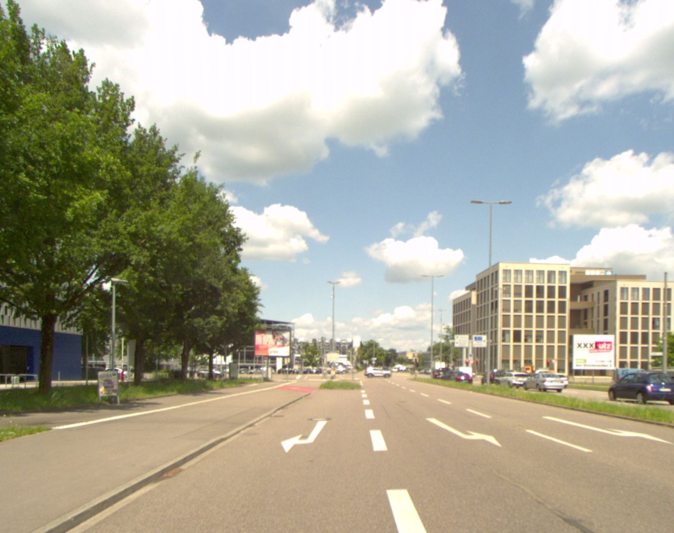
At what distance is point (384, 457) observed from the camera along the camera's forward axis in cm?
830

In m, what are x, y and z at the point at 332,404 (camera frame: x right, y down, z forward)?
(-0.20, 6.27, 21.05)

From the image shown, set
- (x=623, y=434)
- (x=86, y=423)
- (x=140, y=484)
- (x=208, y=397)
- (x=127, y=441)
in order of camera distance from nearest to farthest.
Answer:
(x=140, y=484) < (x=127, y=441) < (x=623, y=434) < (x=86, y=423) < (x=208, y=397)

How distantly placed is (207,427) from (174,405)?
6.77 m

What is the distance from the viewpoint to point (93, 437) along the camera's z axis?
33.4ft

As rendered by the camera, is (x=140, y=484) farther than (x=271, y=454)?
No

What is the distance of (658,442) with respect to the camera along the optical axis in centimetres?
918

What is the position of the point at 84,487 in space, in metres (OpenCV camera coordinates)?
(-3.41, 2.94, 6.10)

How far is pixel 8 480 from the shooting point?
6325 millimetres

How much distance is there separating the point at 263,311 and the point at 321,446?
140 ft

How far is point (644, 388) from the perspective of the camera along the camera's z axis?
67.6 ft

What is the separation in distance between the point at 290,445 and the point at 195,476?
312cm

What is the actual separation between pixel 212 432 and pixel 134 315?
15572 mm

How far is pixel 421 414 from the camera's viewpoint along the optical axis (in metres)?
15.6

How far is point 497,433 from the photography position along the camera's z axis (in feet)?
35.7

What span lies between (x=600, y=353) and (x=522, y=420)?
51.1 meters

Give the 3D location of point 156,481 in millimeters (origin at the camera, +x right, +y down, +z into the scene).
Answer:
(-2651, 3119, 6612)

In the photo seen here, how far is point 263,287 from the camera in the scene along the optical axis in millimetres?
49626

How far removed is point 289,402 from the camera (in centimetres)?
2149

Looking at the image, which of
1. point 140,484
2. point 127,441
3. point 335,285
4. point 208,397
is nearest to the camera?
point 140,484

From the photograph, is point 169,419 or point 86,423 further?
point 169,419

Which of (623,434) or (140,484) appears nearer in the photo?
(140,484)

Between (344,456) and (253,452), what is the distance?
2006 mm
